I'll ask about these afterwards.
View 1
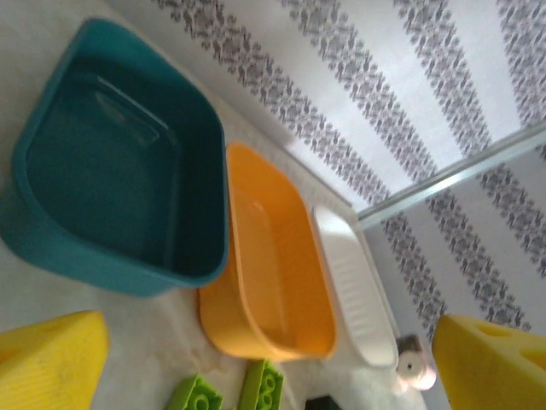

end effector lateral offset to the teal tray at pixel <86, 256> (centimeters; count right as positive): -10.8
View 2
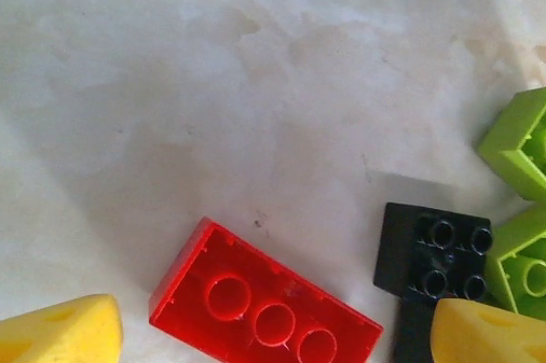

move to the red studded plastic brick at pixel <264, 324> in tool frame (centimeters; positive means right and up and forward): -0.4, -2.8, +2.4
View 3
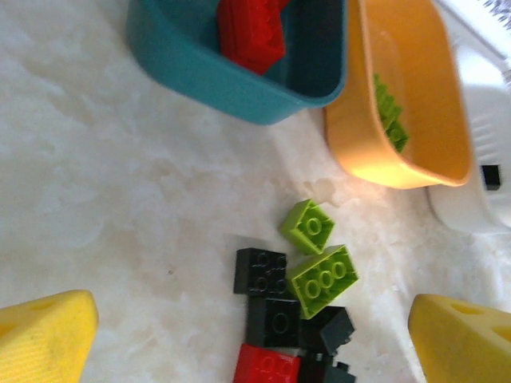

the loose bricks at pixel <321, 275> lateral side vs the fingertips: right
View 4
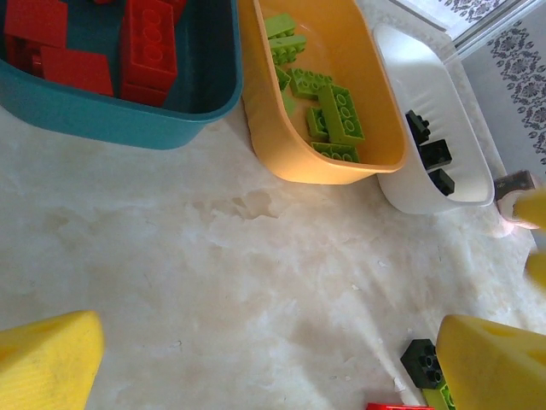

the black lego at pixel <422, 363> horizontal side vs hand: right
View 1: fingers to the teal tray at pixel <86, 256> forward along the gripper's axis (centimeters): 9.4
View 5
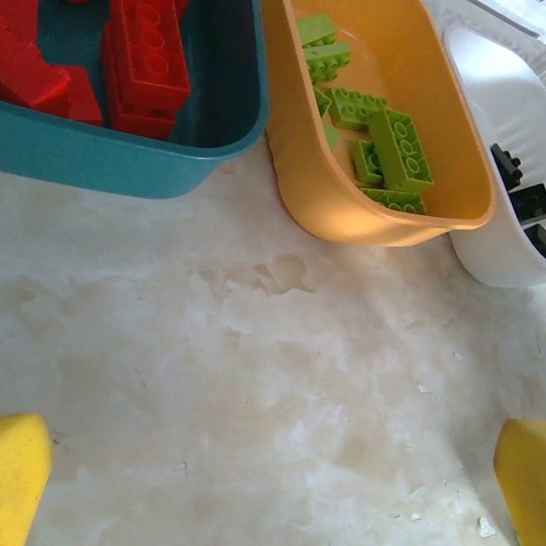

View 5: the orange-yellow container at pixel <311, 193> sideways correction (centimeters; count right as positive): +2.3
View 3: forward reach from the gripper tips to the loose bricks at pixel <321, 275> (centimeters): 11.8
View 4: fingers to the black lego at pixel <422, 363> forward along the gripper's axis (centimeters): 15.2
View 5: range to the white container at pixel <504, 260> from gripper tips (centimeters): 31.7
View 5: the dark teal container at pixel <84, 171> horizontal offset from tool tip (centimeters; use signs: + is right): -9.0
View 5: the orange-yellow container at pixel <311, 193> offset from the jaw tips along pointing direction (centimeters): 19.8
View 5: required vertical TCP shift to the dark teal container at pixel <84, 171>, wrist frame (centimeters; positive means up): +2.4
